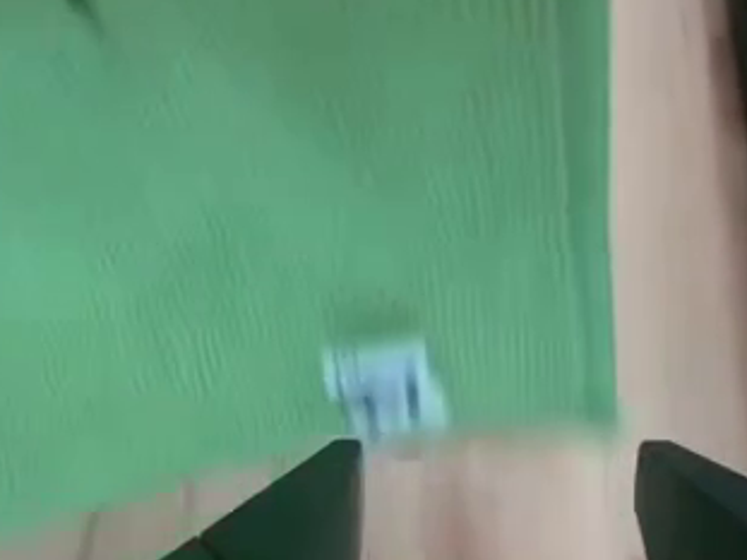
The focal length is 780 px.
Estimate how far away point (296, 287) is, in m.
0.180
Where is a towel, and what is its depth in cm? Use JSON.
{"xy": [138, 162], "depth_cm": 17.6}
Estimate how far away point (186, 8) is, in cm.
18.1
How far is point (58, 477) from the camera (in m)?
0.165
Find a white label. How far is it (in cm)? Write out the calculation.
Position in the image: (375, 388)
Endpoints: (331, 398), (437, 378)
Apparent size = sqrt((437 - 331)^2 + (398 - 378)^2) = 108 px
Actual size: about 2.5 cm
Depth = focal length * actual size / apparent size = 780 * 2.5 / 108 = 18.1 cm
